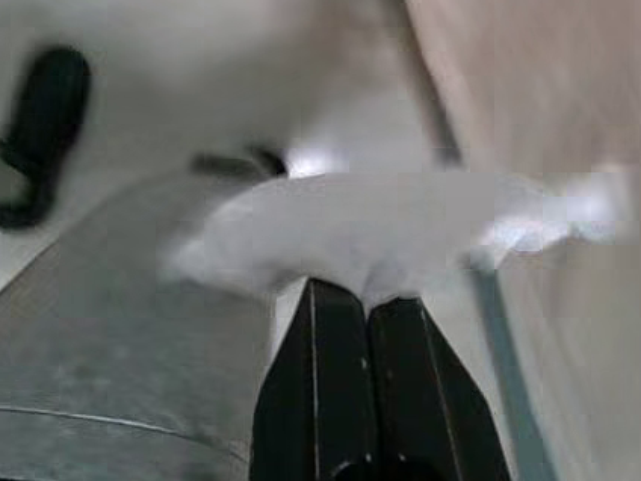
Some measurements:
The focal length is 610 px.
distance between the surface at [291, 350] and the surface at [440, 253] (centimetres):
3.3
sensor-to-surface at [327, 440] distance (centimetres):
6.9
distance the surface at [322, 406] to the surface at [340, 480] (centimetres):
0.9
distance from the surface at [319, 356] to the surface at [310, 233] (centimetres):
3.3
